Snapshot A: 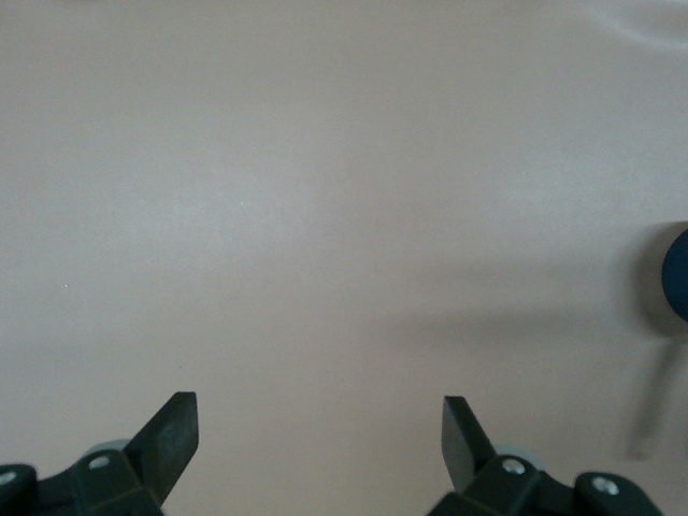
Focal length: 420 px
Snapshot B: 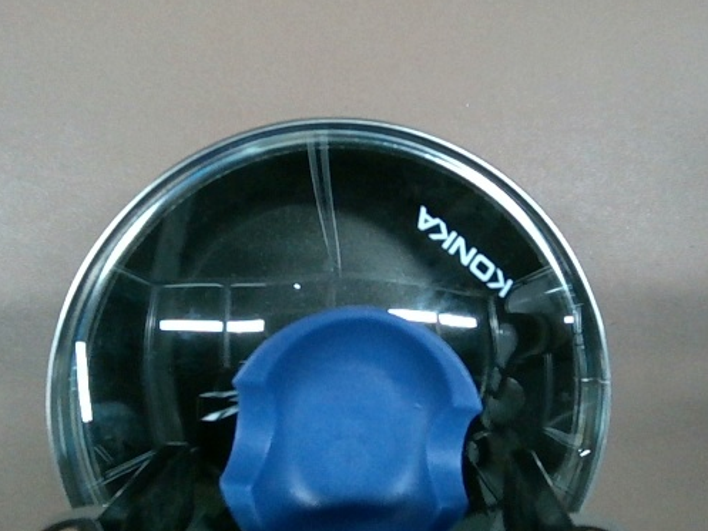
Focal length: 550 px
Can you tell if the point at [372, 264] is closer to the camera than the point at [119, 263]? no
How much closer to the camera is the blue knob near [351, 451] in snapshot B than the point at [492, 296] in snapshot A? 0.475 m
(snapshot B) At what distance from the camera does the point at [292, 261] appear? 0.201 m
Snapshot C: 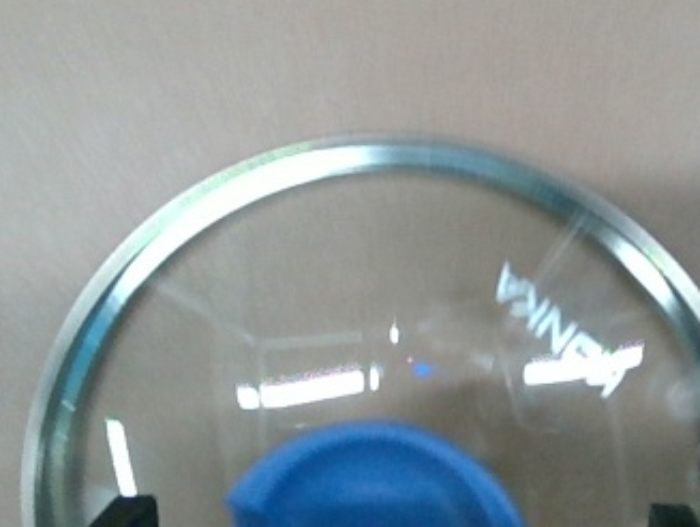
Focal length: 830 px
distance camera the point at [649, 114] 0.188 m
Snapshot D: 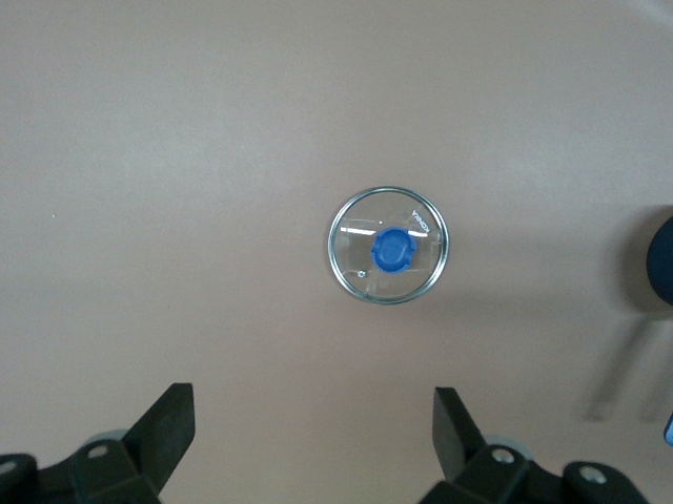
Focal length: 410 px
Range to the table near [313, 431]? 0.634 m
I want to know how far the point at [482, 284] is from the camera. 0.606 m
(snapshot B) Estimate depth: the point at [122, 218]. 0.173 m
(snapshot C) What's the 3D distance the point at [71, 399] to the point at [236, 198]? 0.064 m
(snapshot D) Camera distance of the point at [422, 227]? 0.592 m
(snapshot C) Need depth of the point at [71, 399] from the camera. 0.212 m
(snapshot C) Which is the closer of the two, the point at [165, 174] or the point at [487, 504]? the point at [487, 504]
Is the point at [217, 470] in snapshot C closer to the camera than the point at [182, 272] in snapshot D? yes
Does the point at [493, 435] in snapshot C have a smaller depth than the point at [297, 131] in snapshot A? yes
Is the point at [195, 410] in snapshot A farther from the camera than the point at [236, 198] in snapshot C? no
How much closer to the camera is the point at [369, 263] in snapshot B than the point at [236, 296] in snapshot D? 0.400 m
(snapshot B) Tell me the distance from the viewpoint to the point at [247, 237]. 0.198 m
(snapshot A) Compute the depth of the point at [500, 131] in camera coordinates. 0.588 m
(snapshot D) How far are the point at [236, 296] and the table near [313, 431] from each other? 0.244 m
